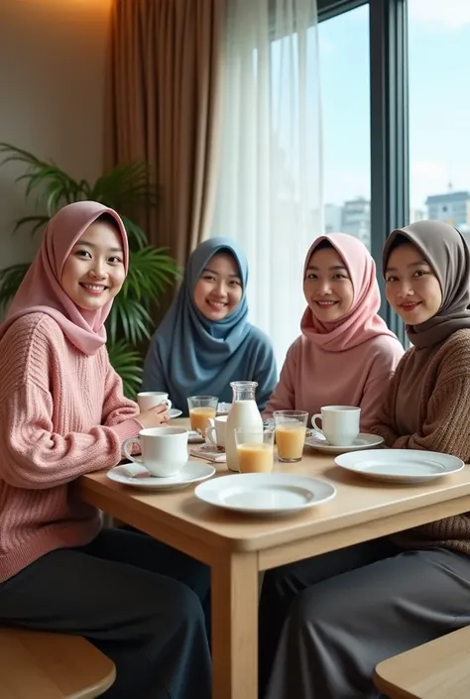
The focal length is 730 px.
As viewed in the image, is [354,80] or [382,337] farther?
[354,80]

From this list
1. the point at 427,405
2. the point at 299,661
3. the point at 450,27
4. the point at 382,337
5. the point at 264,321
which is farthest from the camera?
the point at 264,321

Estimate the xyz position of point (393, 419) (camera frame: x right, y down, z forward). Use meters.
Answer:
(0.42, 0.19, 1.91)

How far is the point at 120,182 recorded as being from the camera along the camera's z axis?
11.7 ft

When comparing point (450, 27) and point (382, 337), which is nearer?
point (382, 337)

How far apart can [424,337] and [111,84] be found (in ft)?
9.52

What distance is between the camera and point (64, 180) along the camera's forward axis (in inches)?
140

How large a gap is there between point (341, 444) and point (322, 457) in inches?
2.8

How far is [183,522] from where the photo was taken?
122 centimetres

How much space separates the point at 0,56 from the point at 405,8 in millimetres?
2084

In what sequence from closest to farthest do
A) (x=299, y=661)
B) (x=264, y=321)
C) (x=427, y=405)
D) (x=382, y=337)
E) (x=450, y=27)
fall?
(x=299, y=661) < (x=427, y=405) < (x=382, y=337) < (x=450, y=27) < (x=264, y=321)

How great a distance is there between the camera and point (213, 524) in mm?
1188

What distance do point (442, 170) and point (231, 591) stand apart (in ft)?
6.76

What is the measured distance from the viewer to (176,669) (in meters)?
1.44

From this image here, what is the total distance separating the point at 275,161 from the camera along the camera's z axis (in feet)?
10.5

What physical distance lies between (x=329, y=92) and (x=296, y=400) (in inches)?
62.3

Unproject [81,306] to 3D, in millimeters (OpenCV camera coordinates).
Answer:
(-385, -107, 1823)

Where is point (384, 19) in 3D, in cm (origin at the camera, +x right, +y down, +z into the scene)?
(58, -128, 280)

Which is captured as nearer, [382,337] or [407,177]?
[382,337]

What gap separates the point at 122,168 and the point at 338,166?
1.11 metres

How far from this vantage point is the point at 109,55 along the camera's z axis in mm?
4062

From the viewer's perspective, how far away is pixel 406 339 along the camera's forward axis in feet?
9.41

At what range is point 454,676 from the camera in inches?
48.9
